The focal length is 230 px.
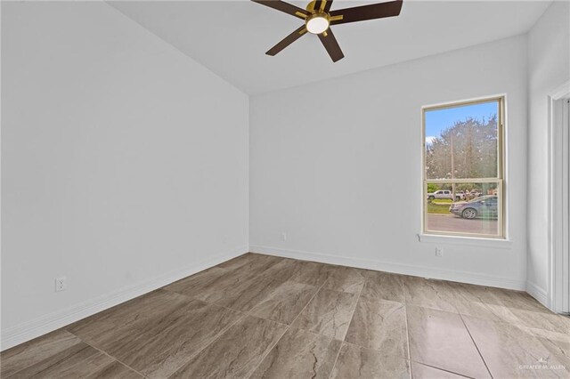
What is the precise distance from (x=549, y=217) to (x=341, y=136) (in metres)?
2.44

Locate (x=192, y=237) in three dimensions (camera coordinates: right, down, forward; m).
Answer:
(-1.29, 0.67, 3.26)

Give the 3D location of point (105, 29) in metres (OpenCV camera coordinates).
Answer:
(-1.78, -1.58, 2.30)

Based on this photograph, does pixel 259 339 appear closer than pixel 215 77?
Yes

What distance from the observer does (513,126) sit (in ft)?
8.80

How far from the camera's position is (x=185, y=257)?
3146 mm

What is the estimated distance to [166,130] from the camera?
289cm

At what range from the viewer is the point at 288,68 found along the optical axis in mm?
3414

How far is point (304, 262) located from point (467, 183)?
2.51m

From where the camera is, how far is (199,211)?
3.36 metres

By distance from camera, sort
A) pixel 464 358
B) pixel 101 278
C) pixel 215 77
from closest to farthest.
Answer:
pixel 464 358 → pixel 101 278 → pixel 215 77

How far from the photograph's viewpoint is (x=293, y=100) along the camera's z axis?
13.2 feet

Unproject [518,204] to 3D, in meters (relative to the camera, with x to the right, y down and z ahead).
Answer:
(2.69, 0.17, 2.68)

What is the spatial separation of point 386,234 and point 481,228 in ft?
3.59

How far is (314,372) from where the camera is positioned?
151cm

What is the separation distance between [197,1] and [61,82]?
1.42m

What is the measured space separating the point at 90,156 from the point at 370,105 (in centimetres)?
345

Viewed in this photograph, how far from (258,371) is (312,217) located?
254 centimetres

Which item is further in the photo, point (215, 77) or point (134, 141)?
point (215, 77)

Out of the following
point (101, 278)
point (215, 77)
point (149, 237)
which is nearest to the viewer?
point (101, 278)

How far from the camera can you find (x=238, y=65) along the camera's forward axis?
3.37 m

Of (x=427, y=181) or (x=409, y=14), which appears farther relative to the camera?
(x=427, y=181)

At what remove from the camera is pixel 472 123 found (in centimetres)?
299
